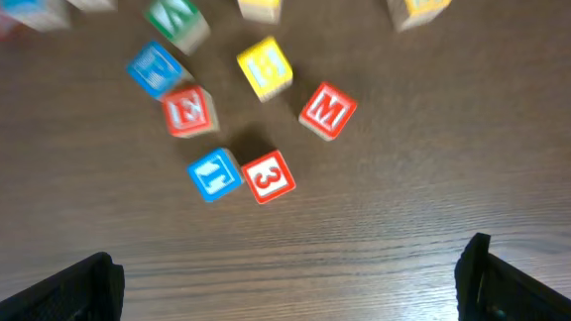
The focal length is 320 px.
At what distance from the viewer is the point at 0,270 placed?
0.869 ft

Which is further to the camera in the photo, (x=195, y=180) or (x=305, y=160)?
(x=305, y=160)

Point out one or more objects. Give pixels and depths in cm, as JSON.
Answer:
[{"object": "yellow cube", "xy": [265, 67], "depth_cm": 22.9}]

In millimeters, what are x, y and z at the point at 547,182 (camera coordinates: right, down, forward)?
(211, 18, 265)

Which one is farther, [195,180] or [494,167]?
[494,167]

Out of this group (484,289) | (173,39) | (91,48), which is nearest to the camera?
(484,289)

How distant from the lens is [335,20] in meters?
0.26

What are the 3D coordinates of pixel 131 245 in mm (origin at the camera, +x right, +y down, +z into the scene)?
(-129, 71, 265)

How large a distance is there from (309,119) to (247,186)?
0.08 metres

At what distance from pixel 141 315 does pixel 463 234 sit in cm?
27.6

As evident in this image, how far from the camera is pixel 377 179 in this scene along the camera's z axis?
0.865 ft

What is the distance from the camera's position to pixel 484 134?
26.3 centimetres

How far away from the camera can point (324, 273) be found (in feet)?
0.87

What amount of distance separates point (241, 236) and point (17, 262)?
194 millimetres

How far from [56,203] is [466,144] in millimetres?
343

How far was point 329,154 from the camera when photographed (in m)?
0.26

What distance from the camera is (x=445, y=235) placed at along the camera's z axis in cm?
26.6

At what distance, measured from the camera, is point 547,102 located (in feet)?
0.86
